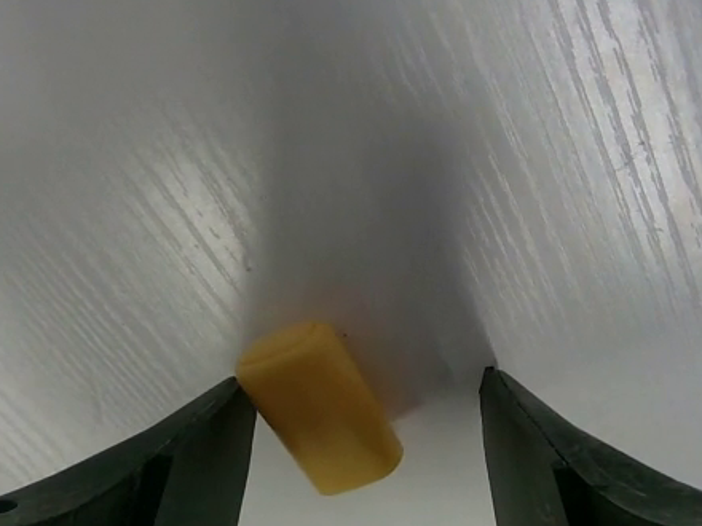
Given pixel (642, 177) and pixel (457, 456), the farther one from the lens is pixel (457, 456).
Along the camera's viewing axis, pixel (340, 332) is 14.6 centimeters out.
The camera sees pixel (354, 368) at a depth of 13.9 centimeters.
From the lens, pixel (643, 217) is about 12.7 centimeters away.
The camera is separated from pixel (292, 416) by 13.6 centimeters.
